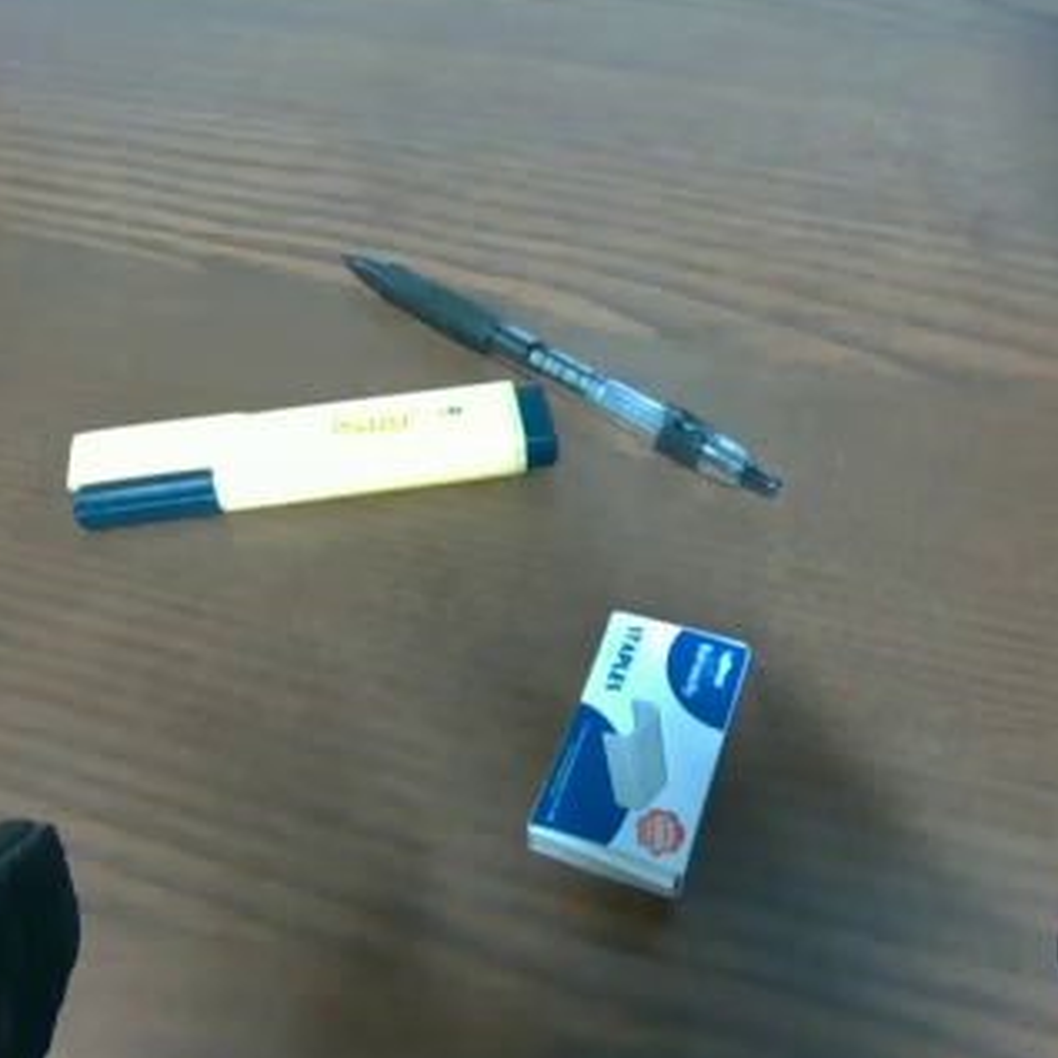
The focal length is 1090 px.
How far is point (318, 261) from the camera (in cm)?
32.8
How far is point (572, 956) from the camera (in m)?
0.204
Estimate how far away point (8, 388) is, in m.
0.292
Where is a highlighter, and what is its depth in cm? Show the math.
Position in the image: (215, 465)
Endpoints: (68, 483), (551, 423)
Size in pixels = √((551 − 68)² + (483 − 423)²) = 487 px
Real size ≈ 11.6 cm
Depth = focal length × real size ÷ size in pixels = 1090 × 11.6 ÷ 487 = 26.0 cm
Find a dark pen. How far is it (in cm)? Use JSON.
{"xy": [692, 445], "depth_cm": 27.7}
